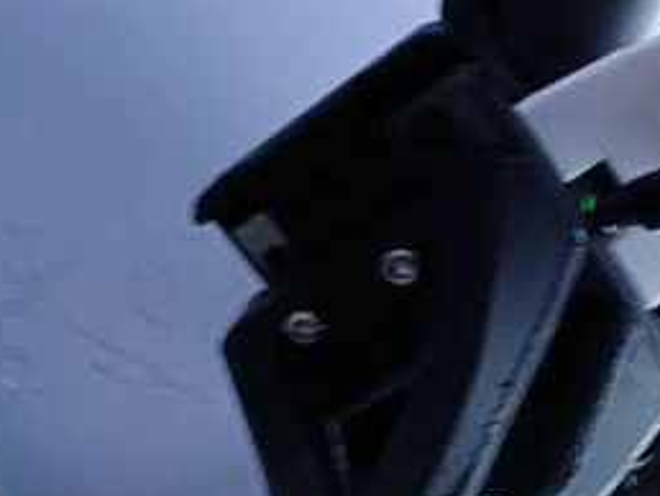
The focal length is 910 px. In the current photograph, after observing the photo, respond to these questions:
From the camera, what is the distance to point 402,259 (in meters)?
0.15

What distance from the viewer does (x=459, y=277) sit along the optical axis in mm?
133

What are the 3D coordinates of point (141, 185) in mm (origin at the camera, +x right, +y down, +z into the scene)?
(-130, -43, 617)

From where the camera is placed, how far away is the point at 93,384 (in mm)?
651

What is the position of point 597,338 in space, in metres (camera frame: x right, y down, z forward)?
(0.043, 0.015, 0.142)

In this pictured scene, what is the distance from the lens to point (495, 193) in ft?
0.45

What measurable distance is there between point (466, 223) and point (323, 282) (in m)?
0.03

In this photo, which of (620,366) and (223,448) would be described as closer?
(620,366)

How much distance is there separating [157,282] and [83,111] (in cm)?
13.2

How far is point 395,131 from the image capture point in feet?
0.50

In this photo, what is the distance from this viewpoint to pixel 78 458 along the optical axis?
66.6cm

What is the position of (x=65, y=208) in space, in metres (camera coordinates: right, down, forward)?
(-0.186, -0.027, 0.617)

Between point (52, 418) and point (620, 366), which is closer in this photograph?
point (620, 366)

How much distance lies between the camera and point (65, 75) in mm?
593

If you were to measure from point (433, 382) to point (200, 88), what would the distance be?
0.51 m

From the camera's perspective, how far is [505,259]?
5.08 inches

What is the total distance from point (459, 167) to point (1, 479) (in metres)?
0.62

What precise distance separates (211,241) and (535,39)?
43.5cm

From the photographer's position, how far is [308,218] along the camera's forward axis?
16.4cm
